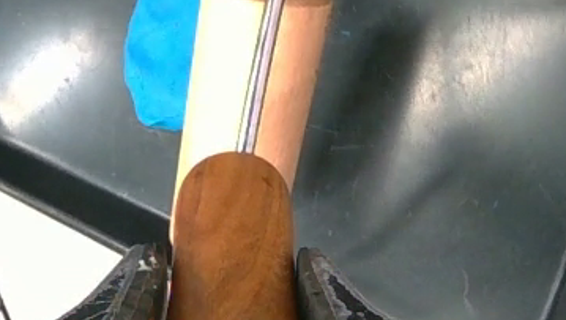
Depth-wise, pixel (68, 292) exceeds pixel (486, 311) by 10.5cm.
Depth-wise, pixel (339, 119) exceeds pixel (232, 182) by 11.7cm.
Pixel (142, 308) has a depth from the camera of 10.9cm.
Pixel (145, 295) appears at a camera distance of 11.4cm.
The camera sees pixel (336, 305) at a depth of 11.0cm.
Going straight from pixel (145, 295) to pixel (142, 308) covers 0.5cm.
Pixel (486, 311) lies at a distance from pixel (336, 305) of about 15.5cm.
